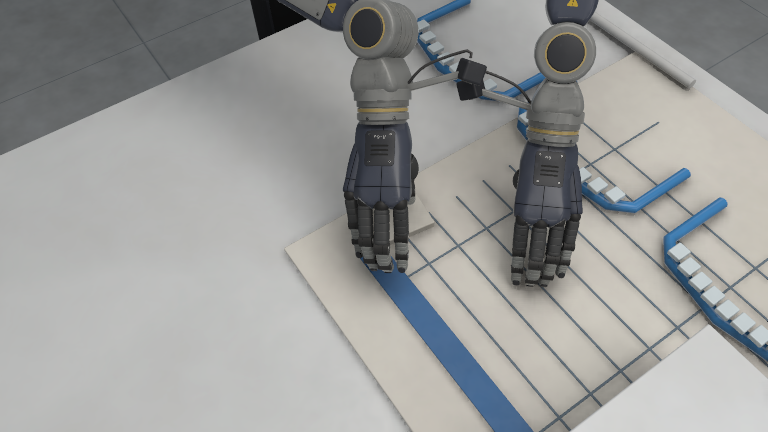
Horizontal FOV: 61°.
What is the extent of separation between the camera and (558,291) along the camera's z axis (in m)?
0.81

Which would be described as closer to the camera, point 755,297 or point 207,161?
point 755,297

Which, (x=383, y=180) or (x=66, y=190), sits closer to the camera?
(x=383, y=180)

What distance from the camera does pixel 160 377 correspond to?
76.7cm

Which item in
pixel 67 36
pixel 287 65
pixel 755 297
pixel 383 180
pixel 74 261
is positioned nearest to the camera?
pixel 383 180

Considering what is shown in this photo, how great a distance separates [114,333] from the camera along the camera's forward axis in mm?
801

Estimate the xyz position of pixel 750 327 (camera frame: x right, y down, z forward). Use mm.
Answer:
(419, 127, 749)

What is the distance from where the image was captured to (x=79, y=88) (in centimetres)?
212.8

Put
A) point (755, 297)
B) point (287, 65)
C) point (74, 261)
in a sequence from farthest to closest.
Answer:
point (287, 65) > point (74, 261) > point (755, 297)

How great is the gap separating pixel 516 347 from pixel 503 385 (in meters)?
0.05

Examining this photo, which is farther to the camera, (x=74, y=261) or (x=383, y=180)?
(x=74, y=261)

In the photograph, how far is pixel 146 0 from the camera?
2.38 m

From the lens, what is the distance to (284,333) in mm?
795

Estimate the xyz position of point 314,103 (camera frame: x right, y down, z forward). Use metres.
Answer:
(-0.108, -0.174, 1.016)

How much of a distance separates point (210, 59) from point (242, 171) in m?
1.38

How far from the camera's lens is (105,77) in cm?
215.5

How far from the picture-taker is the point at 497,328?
2.575 feet

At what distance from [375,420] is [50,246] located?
49.7cm

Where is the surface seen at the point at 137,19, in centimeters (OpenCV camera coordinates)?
(-87.2, -69.5, 232.1)

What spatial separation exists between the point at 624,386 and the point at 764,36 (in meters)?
1.92

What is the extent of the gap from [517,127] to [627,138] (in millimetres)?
159

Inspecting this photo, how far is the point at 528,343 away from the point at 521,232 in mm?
131

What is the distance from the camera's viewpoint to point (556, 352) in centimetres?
76.5
